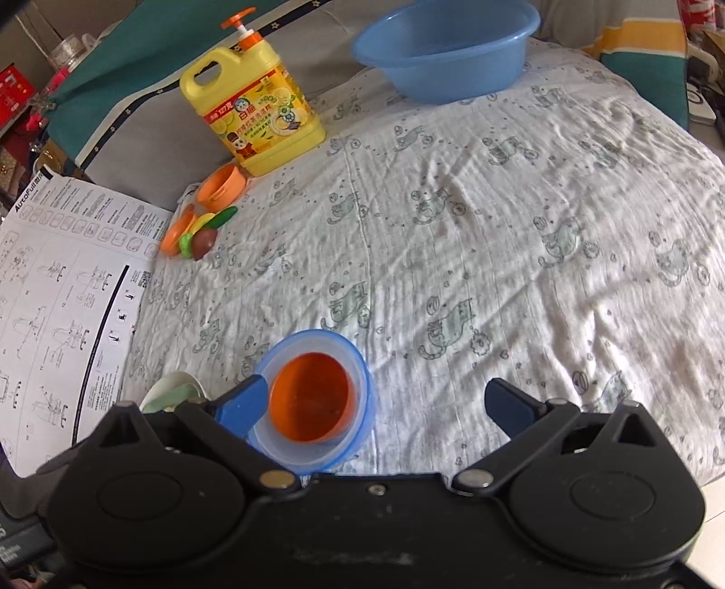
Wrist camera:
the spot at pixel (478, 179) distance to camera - 30.2cm
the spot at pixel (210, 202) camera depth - 48.5cm
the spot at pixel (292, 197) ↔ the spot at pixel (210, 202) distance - 16.8cm
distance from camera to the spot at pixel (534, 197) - 26.3cm
